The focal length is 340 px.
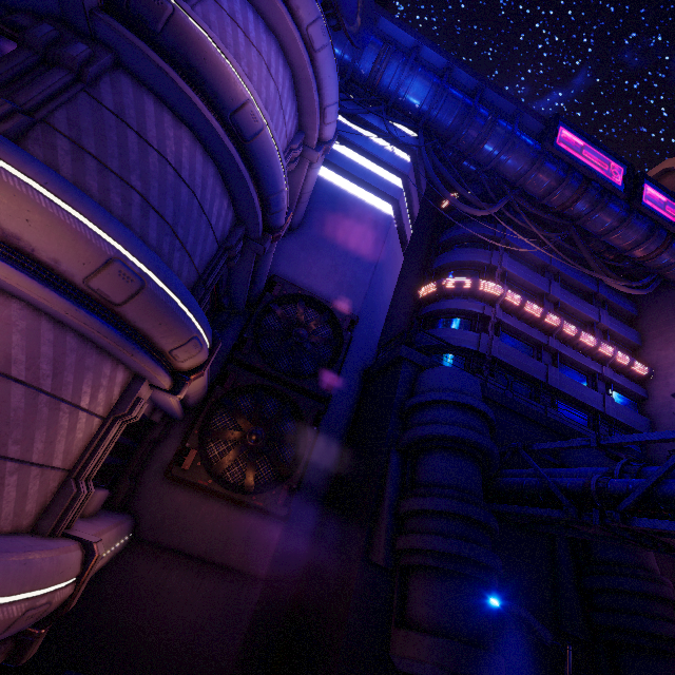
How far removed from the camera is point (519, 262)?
27.1m

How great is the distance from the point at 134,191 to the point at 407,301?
885 inches

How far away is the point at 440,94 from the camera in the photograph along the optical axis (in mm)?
21109

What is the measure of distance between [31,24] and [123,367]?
6.35 meters

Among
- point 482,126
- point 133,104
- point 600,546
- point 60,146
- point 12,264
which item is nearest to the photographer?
point 12,264

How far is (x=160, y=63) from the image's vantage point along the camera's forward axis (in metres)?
6.27

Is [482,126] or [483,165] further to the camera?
[483,165]

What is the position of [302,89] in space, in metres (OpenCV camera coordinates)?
(-1.07, -7.50, 10.20)

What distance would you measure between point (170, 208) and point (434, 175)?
19.2m

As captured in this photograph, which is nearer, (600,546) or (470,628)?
(470,628)

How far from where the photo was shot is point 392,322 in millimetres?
25484

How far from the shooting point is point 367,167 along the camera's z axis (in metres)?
20.8

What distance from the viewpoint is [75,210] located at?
480 centimetres

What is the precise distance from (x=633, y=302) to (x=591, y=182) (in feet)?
43.1

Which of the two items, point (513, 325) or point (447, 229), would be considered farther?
point (447, 229)

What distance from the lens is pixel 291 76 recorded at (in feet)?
32.6

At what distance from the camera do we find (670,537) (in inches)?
296

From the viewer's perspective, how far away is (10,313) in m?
4.88

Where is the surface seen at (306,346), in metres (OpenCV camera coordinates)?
(-1.26, 0.36, 13.66)

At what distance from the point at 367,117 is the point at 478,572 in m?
24.1

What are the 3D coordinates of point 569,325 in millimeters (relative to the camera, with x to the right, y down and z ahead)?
(16677, -874, 24312)

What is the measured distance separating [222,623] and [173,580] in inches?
78.1

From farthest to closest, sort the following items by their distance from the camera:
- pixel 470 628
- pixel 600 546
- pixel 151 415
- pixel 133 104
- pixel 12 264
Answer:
pixel 600 546 > pixel 151 415 > pixel 470 628 > pixel 133 104 > pixel 12 264
